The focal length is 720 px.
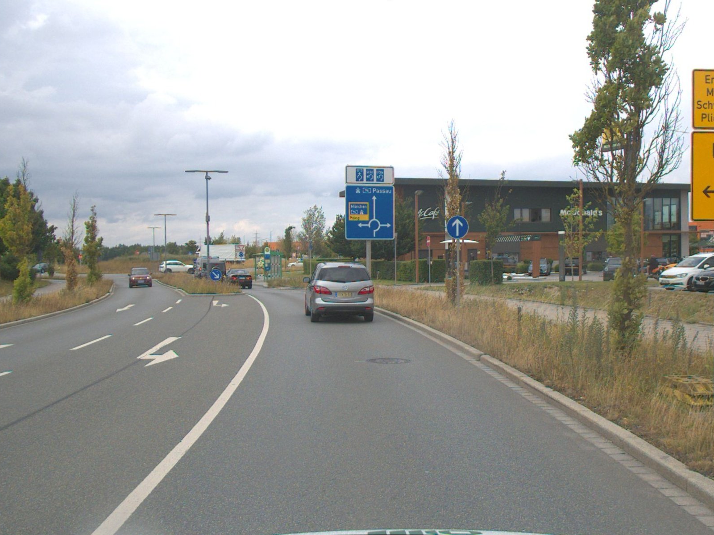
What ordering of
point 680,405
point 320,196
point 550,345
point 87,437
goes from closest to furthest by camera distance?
point 87,437
point 680,405
point 550,345
point 320,196

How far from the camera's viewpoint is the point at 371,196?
36.1m

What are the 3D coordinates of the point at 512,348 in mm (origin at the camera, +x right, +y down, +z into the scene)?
(2677, 1329, 12301)

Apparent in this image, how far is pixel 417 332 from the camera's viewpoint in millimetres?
16973

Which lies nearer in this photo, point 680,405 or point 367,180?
point 680,405

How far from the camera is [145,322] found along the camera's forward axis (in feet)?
70.9

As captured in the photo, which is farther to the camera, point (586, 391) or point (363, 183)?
point (363, 183)

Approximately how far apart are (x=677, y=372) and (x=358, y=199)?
91.4 feet

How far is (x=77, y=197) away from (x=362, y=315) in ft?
80.7

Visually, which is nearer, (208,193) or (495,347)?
(495,347)

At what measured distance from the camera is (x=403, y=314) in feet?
70.5

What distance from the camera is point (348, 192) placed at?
35846 mm

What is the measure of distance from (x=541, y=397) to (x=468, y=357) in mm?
3684

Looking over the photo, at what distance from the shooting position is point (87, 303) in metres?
33.3

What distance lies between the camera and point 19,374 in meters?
10.9

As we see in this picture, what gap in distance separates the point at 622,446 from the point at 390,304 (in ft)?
64.3

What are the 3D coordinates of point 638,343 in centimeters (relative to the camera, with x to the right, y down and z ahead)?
(369, 96, 931)

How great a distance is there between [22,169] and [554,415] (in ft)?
82.8

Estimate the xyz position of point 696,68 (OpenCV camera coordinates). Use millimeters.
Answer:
(3630, -2028, 7561)

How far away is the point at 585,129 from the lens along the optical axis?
9395 millimetres

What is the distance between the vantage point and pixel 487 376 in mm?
9936

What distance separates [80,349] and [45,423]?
7.41 metres

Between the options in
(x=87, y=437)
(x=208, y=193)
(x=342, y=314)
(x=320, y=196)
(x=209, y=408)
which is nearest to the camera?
(x=87, y=437)
